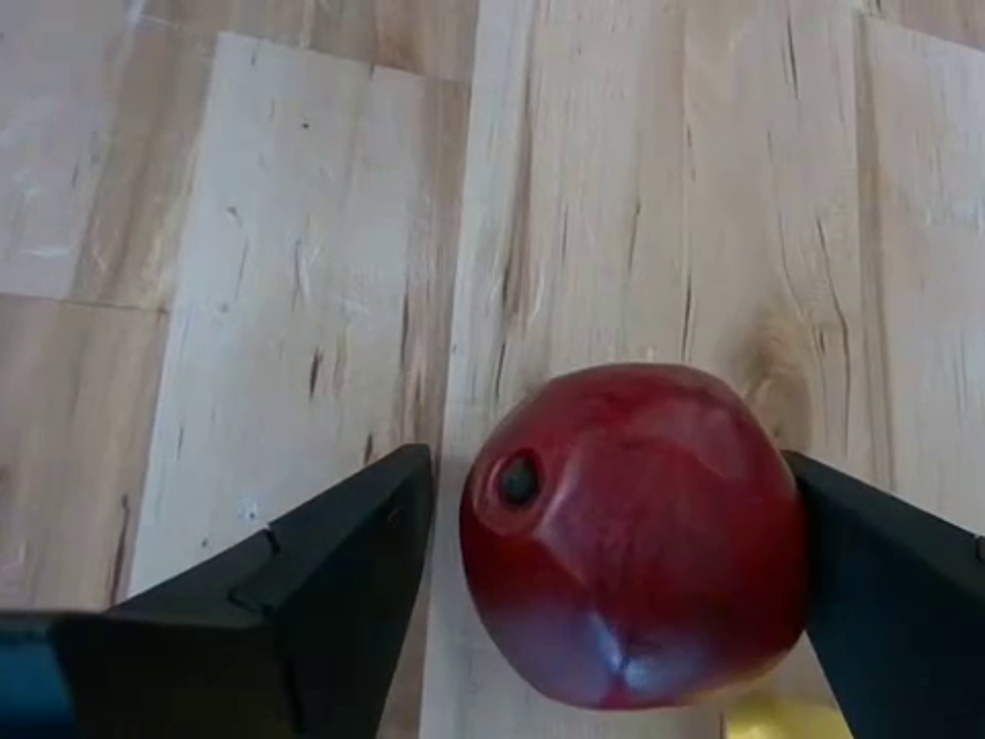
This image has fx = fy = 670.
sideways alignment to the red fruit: 0.002 m to the right
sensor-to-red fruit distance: 0.080 m
